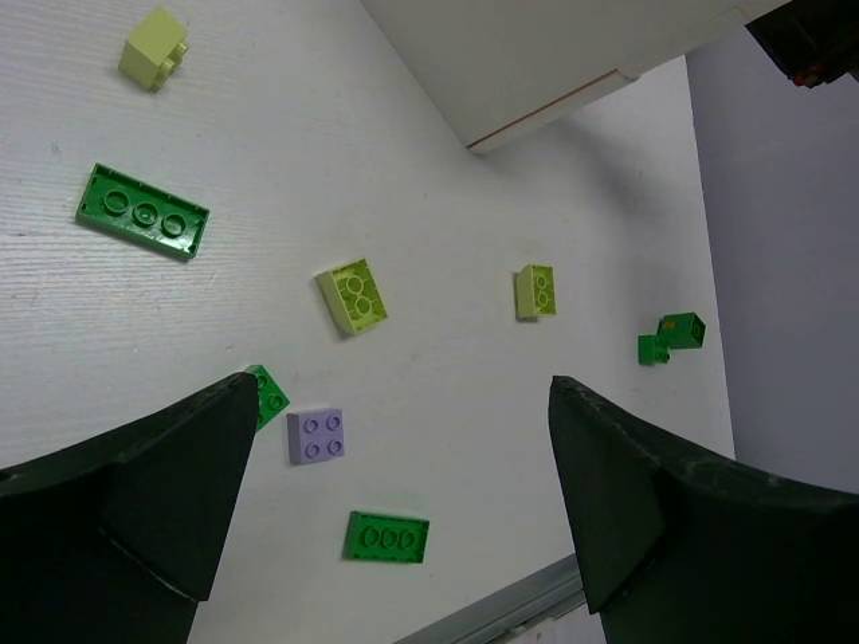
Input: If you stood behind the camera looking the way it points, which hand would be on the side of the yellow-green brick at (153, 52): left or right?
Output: Left.
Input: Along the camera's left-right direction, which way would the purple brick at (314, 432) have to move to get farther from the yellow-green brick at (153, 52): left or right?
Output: Right.
